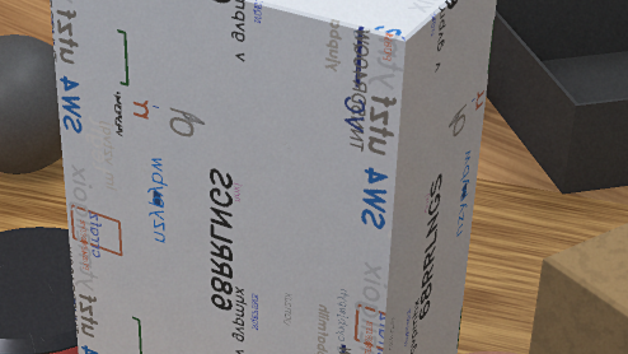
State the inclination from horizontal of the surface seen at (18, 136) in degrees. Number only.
89
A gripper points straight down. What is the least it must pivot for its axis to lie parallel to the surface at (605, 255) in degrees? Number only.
90
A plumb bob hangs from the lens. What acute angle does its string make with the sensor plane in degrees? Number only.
31
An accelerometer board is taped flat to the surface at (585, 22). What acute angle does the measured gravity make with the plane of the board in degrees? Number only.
0
